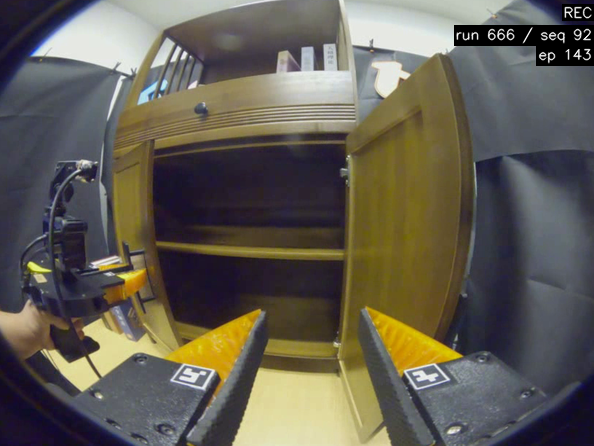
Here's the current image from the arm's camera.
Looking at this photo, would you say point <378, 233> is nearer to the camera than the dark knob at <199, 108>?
Yes
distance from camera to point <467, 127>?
7.7 cm
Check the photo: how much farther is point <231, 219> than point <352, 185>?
40.9 cm
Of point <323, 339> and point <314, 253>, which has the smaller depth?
Point <314, 253>
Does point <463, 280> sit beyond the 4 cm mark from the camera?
Yes
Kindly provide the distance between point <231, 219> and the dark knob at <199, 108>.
44.9 cm
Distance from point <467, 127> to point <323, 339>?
56.5 cm
